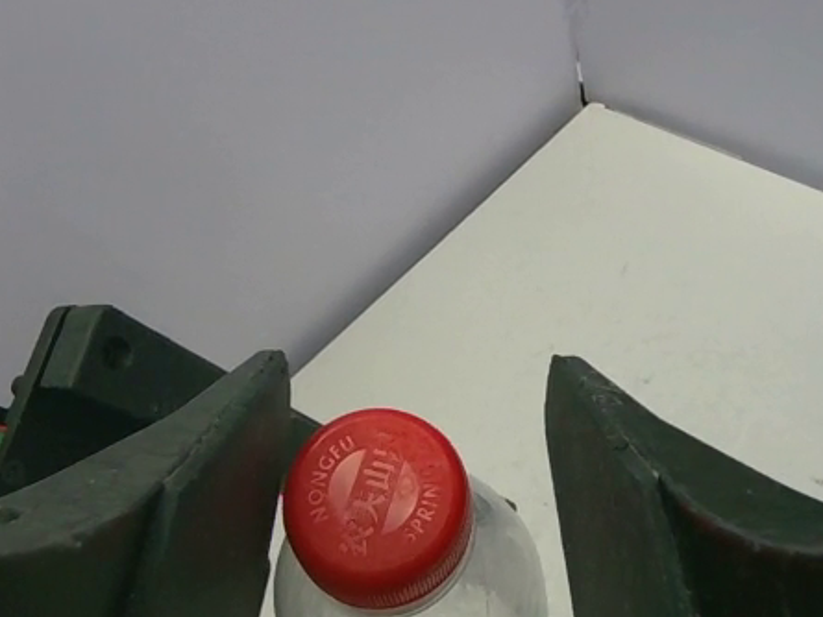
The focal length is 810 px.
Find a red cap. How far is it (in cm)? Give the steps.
Position in the image: (380, 483)
Edge pixels: (377, 409), (377, 608)
Size in pixels = 608 - 409 = 199 px
Real size: about 3.0 cm
Distance = focal length * real size / size in pixels = 810 * 3.0 / 199 = 12.2 cm
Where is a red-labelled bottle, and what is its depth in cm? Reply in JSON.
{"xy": [405, 580], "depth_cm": 11.9}
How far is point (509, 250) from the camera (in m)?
0.866
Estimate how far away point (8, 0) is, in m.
0.511
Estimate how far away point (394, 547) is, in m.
0.120
